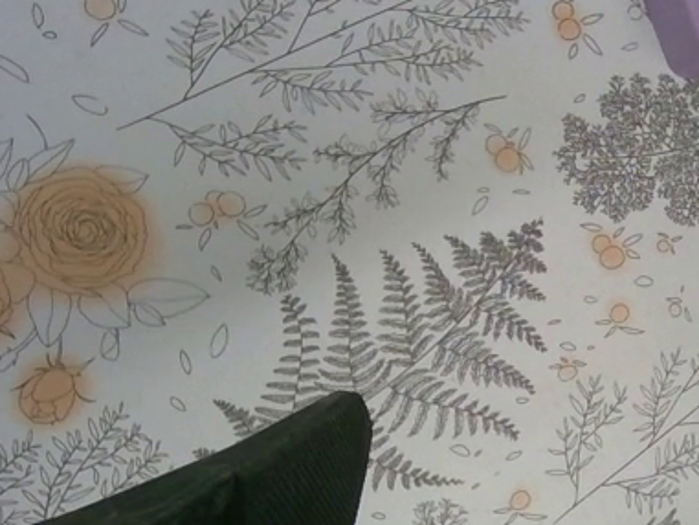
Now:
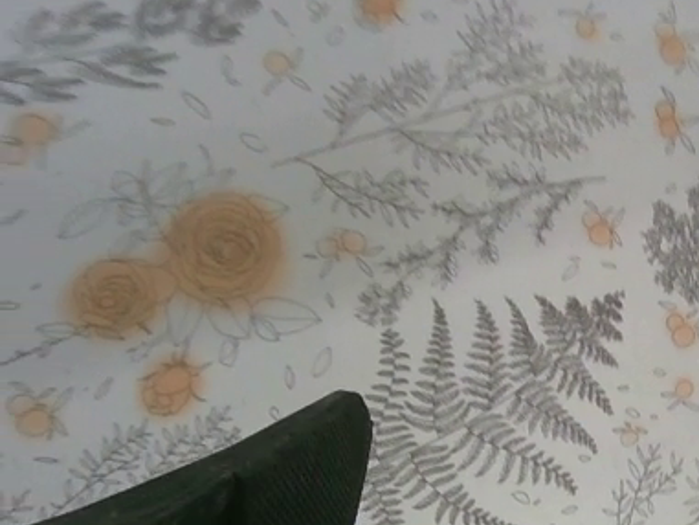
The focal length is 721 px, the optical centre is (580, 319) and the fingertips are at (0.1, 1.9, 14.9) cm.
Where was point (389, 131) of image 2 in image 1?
[250, 72]
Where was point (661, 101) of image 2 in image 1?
[557, 0]
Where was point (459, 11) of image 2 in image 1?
out of view
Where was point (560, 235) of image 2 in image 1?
[463, 166]
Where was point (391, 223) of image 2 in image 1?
[270, 177]
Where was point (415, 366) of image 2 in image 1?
[324, 330]
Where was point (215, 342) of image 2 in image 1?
[93, 336]
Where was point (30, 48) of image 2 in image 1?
out of view
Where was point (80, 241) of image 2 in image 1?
out of view
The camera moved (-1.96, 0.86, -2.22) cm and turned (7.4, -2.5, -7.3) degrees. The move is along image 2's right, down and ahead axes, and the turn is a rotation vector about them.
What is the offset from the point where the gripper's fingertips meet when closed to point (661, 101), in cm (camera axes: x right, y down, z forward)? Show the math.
In image 1: (557, 0)
Lens distortion: small
Corrected for the turn = (557, 0) rotated by (-7.4, 2.5, 7.3) degrees = (622, 107)
Parallax in x = 622 - 661 = -39 px
Pixels from centre = 622 - 580 = 42 px
Depth = (focal length * move right - pixels from centre * move ahead) / parallax = (721 * (-1.96) - 42 * (-2.22)) / (-39) = (-1413.16 - (-93.24)) / (-39) = -1319.92 / (-39) = 33.8 cm
Right of the camera = (x - centre x) * depth / focal length = (661 - 580) * 33.8 / 721 = 3.8 cm
Down from the camera = (y - centre y) * depth / focal length = (101 - 319) * 33.8 / 721 = -10.2 cm
From the fingertips = (right, down, depth) - fingertips = (3.8, -10.2, 33.8) - (0.1, 1.9, 14.9) = (3.7, -12.1, 18.9) cm
Would closing now pinch that exact spot? no
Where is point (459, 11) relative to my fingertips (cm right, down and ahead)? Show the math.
In image 1: out of view, so can't triangulate
Depth by eye ≈ 30.9 cm
Right of the camera = (x - centre x) * depth / focal length = (459 - 580) * 30.9 / 721 = -5.2 cm
Down from the camera = (y - centre y) * depth / focal length = (11 - 319) * 30.9 / 721 = -13.2 cm
From the fingertips = (right, down, depth) - fingertips = (-5.2, -13.2, 30.9) - (0.1, 1.9, 14.9) = (-5.3, -15.1, 16.0) cm
Would closing now pinch that exact spot? no
